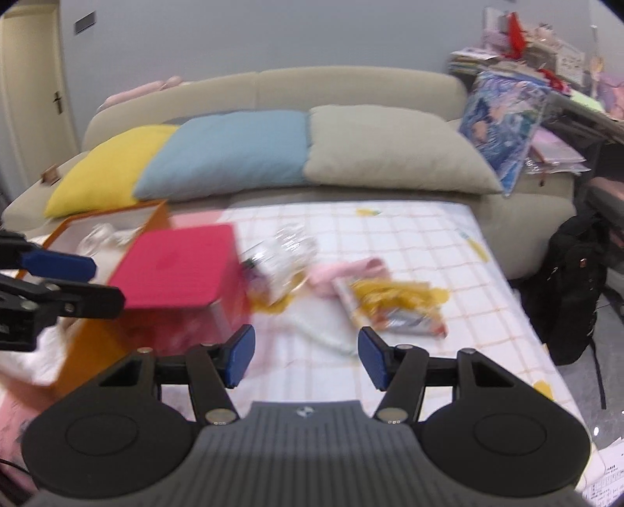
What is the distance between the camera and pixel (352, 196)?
60.1 centimetres

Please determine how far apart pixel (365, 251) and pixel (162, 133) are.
74.7 centimetres

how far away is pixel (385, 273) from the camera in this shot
35.7 centimetres

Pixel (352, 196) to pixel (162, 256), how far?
43.8 centimetres

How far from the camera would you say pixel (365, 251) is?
43.9 centimetres

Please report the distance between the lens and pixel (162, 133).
77.0 centimetres

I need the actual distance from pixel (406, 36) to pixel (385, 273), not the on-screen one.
137.8 centimetres

